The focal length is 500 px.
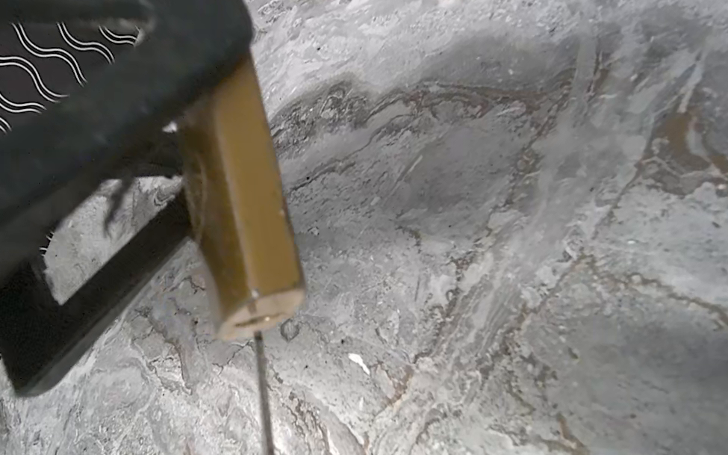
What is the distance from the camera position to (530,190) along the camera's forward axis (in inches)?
8.46

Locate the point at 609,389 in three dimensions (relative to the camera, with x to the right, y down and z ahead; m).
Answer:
(0.075, 0.048, 0.170)

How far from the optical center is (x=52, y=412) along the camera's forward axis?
393 millimetres

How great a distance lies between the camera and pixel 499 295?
20.4cm

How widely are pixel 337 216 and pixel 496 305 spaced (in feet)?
0.34

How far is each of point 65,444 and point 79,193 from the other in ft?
1.28

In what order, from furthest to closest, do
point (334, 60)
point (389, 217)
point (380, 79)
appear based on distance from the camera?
point (334, 60) > point (380, 79) > point (389, 217)

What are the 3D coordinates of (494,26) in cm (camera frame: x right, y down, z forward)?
(6.1, -9.2, 26.3)

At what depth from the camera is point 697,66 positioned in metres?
0.20

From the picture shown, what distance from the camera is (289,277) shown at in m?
0.08

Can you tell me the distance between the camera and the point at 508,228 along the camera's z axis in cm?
21.4

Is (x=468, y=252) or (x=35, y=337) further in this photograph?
(x=468, y=252)

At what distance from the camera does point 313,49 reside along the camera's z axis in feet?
1.18

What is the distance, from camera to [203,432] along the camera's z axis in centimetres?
27.2

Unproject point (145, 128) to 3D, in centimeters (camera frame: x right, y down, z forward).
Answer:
(-3.2, -1.4, 7.0)

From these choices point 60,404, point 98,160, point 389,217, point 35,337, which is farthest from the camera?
point 60,404

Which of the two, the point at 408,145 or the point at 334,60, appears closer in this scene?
the point at 408,145

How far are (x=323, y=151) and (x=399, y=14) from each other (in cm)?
8.9

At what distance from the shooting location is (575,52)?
23.0cm

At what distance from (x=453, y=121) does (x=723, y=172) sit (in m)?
0.11

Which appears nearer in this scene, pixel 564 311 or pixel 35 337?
pixel 35 337

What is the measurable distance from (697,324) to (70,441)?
0.40 metres
